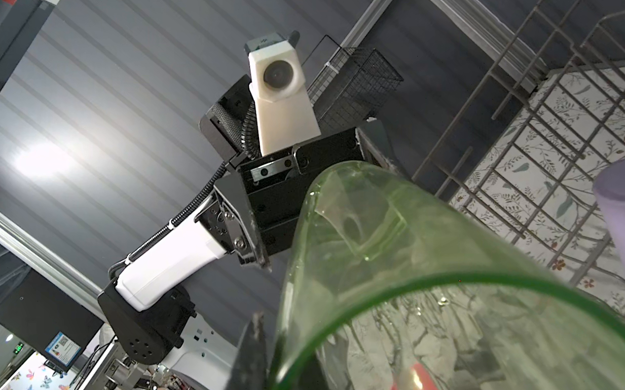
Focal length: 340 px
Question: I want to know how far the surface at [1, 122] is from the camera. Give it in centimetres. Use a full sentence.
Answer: In this image, the depth of the surface at [1, 122] is roughly 69.3 centimetres.

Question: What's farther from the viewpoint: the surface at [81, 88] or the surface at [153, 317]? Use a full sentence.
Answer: Comparing how far the surface at [81, 88] and the surface at [153, 317] are from the camera, the farther is the surface at [81, 88].

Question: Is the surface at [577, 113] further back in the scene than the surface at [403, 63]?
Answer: no

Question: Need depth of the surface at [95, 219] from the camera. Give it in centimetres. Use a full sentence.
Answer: Along the camera's viewing axis, the surface at [95, 219] is 77.2 centimetres out.

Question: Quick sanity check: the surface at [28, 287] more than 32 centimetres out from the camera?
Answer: yes

